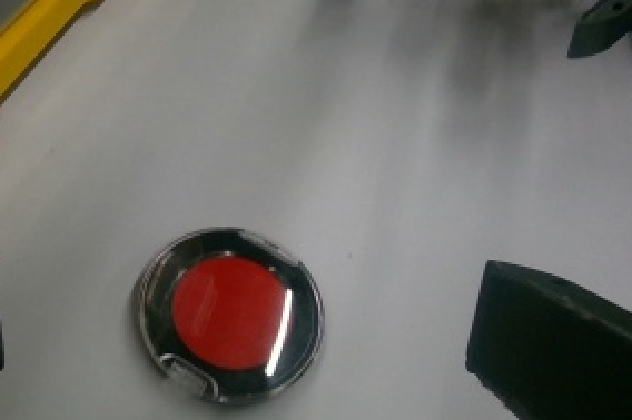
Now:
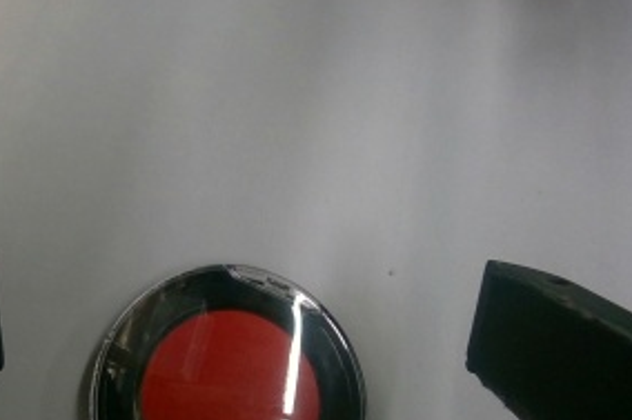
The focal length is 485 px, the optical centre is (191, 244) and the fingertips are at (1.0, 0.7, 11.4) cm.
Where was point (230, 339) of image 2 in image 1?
[235, 275]
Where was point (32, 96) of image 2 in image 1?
[113, 113]
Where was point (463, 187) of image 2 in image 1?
[406, 207]
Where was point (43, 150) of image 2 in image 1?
[116, 147]
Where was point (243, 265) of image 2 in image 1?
[249, 230]
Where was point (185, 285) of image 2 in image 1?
[207, 236]
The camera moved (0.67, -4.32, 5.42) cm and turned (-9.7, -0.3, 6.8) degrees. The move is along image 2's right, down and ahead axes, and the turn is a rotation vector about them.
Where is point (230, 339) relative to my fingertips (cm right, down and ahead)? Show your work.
In image 1: (235, 275)
Lens distortion: small
Corrected for the turn = (235, 275) rotated by (9.7, 0.3, -6.8) degrees = (236, 187)
Parallax in y = 187 − 339 = -152 px
Pixels from centre = 187 − 244 = -57 px
Depth = (focal length × move down − pixels from centre × move ahead) / parallax = (485 × (-4.32) − (-57) × 5.42) / (-152) = (-2095.2 − (-308.94)) / (-152) = -1786.26 / (-152) = 11.8 cm
Right of the camera = (x − centre x) × depth / focal length = (230 − 191) × 11.8 / 485 = 0.9 cm
Down from the camera = (y − centre y) × depth / focal length = (339 − 244) × 11.8 / 485 = 2.3 cm
Offset = (right, down, depth) − fingertips = (0.9, 2.3, 11.8) − (1.0, 0.7, 11.4) = (-0.1, 1.6, 0.4) cm
Between the fingers? maybe
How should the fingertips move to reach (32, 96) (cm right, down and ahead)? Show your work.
In image 1: (113, 113)
Lens distortion: small
Corrected for the turn = (113, 113) rotated by (9.7, 0.3, -6.8) degrees = (90, 31)
Parallax in y = 31 − 96 = -65 px
Pixels from centre = 31 − 244 = -213 px
Depth = (focal length × move down − pixels from centre × move ahead) / parallax = (485 × (-4.32) − (-213) × 5.42) / (-65) = (-2095.2 − (-1154.46)) / (-65) = -940.74 / (-65) = 14.5 cm
Right of the camera = (x − centre x) × depth / focal length = (32 − 191) × 14.5 / 485 = -4.8 cm
Down from the camera = (y − centre y) × depth / focal length = (96 − 244) × 14.5 / 485 = -4.4 cm
Offset = (right, down, depth) − fingertips = (-4.8, -4.4, 14.5) − (1.0, 0.7, 11.4) = (-5.8, -5.1, 3.1) cm
Between the fingers? no
